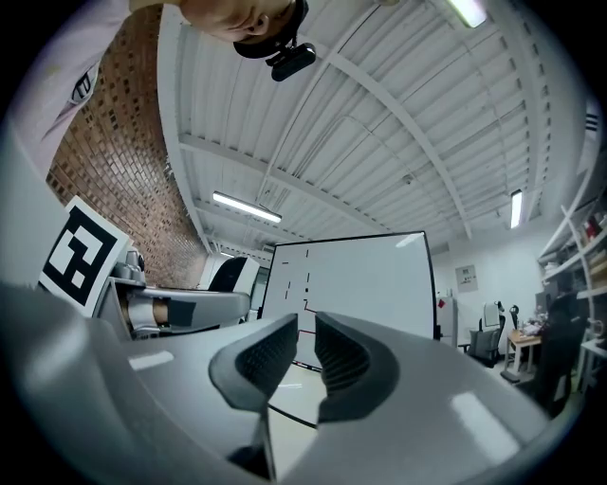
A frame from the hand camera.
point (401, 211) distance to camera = 7.7 feet
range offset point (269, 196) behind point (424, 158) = 3.9 feet
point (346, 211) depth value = 7.8 feet
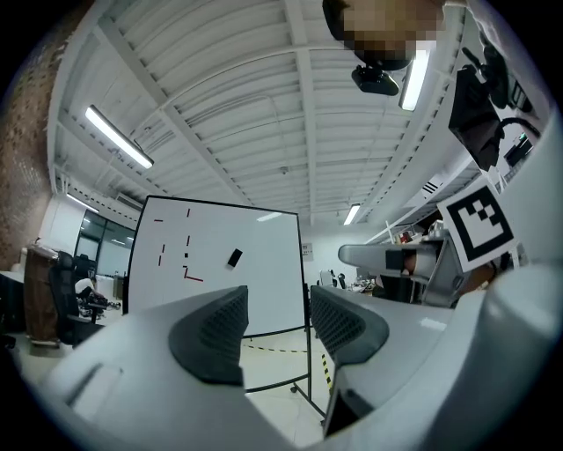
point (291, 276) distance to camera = 3.0 feet
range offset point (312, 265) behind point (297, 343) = 7.4 feet
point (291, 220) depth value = 3.6 feet
